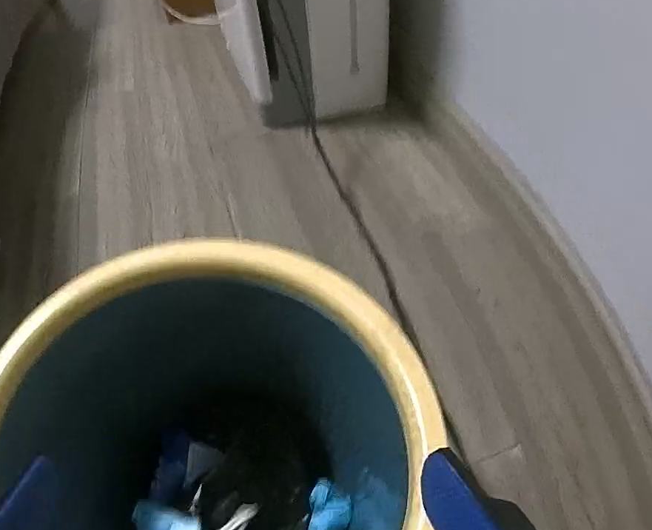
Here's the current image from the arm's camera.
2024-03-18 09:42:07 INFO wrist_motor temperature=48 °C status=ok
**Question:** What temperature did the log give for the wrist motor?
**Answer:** The log gave the wrist motor temperature as 48 °C.

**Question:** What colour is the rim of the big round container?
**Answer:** Pale yellow

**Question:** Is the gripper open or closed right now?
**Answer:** The gripper looks open, with its blue tips spread wide apart.

**Question:** closest to cam between pixel (x=348, y=457) and the waste bin at (x=420, y=408)?
**Answer:** the waste bin at (x=420, y=408)

**Question:** How far away from the viewer does the crumpled blue scrap at (x=328, y=515) sit?
**Answer:** around 13.6 in

**Question:** Please tell me whether pixel (x=376, y=18) or pixel (x=337, y=463) is farther from the camera.
**Answer:** pixel (x=376, y=18)

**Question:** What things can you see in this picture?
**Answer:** A bin with rubbish in it, a dark cable, a white boxy object, wood-look flooring, a wall and blue gripper tips

